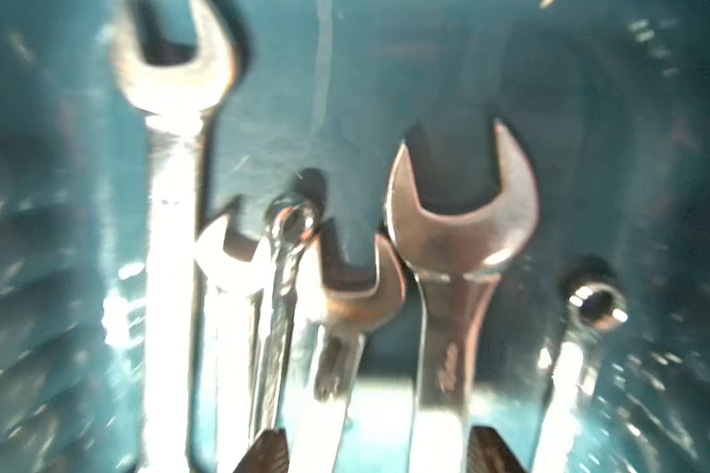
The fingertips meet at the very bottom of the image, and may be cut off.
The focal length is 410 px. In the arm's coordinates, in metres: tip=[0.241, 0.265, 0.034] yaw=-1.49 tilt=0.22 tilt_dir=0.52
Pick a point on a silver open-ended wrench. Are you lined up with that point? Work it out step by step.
Silver open-ended wrench: at (458, 252)
Going straight down, the gripper lands at: (382, 391)
Error right in the picture ≈ 0.019 m
Error up in the picture ≈ 0.040 m
Picture right, in the arm's axes = (cos(yaw), sin(yaw)) = (cos(-1.49), sin(-1.49)) = (0.081, -0.997)
Picture up, in the arm's axes = (-sin(yaw), cos(yaw)) = (0.997, 0.081)
Move = error right × picture right + error up × picture up = 0.019 × (0.081, -0.997) + 0.040 × (0.997, 0.081) = (0.041, -0.016) m
Target = tip + move = (0.241, 0.265) + (0.041, -0.016) = (0.282, 0.249) m
Length of the move = √(0.041² + (-0.016)²) = 0.044 m
Lined up (within 0.02 m)? 0.044 ≥ 0.02, so no
